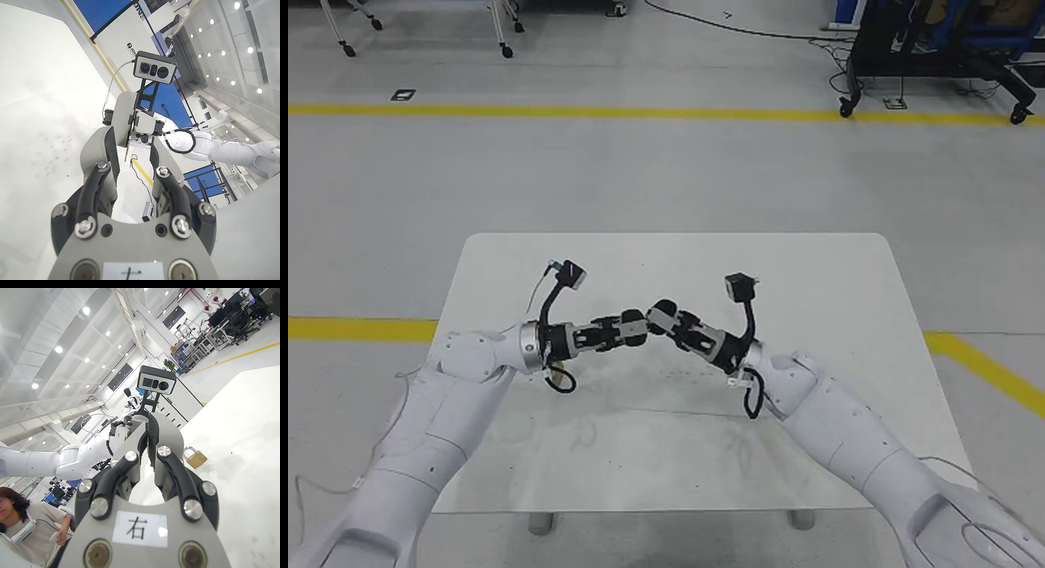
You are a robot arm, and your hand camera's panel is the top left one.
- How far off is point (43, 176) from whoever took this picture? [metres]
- 0.218 metres
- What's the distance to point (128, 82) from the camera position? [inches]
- 113.4 inches
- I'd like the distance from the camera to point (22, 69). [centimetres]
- 25.4 centimetres
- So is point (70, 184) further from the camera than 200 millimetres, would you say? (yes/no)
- yes
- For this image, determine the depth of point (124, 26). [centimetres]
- 239.7 centimetres
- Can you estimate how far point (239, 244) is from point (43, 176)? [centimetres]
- 48.6 centimetres
